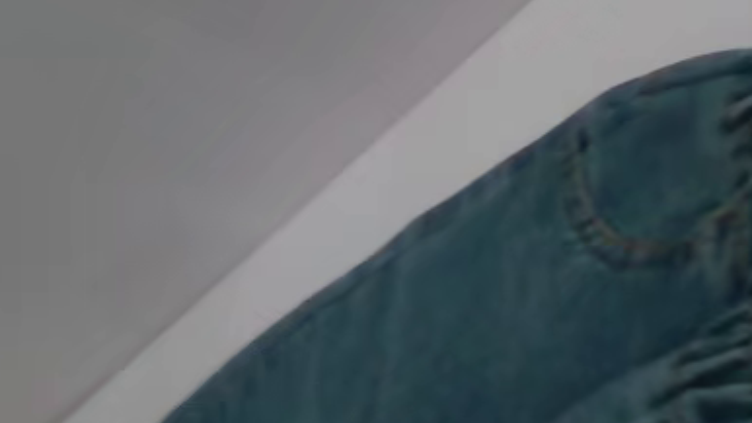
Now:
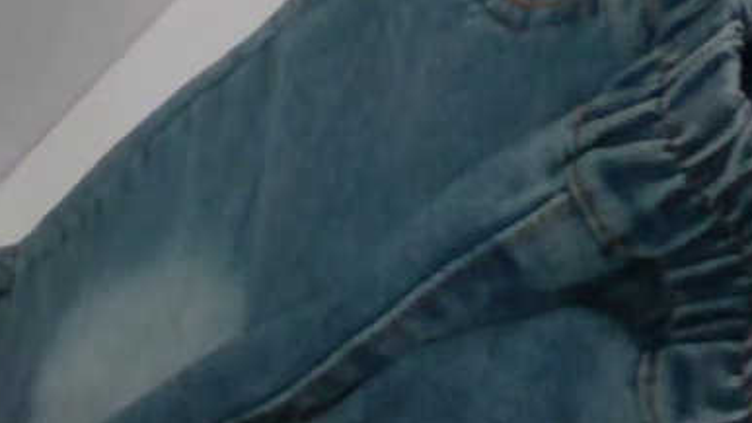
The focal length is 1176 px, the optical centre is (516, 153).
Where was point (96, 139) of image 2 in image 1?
[219, 336]
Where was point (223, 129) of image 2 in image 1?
[344, 340]
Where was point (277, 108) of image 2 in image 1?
[396, 324]
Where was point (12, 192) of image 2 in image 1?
[135, 380]
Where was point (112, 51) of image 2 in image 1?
[237, 255]
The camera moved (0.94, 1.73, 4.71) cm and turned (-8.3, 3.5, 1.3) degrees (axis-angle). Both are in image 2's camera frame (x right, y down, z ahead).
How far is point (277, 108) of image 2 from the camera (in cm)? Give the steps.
In image 1: (396, 324)
Lens distortion: small
Without the rotation = (396, 324) rotated by (8.3, -3.5, -1.3) degrees = (326, 157)
Disparity in x = 326 - 277 = 49 px
Pixels from centre = 326 - 516 = -190 px
Depth = (focal length * move right - pixels from centre * move ahead) / disparity = (1176 * 0.94 - (-190) * 4.71) / 49 = (1105.44 - (-894.9)) / 49 = 2000.34 / 49 = 40.8 cm
